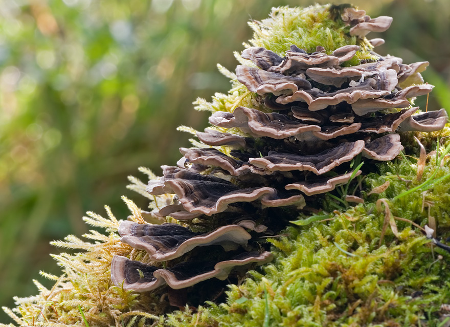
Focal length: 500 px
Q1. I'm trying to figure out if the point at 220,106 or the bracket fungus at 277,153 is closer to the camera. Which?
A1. the bracket fungus at 277,153

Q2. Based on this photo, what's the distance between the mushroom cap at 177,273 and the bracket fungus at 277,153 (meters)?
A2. 0.06 meters

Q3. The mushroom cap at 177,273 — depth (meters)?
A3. 0.19 meters

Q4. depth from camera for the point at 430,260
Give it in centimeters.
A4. 17 centimeters

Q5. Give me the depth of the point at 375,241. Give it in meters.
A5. 0.18 meters

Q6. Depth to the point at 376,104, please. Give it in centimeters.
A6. 20 centimeters

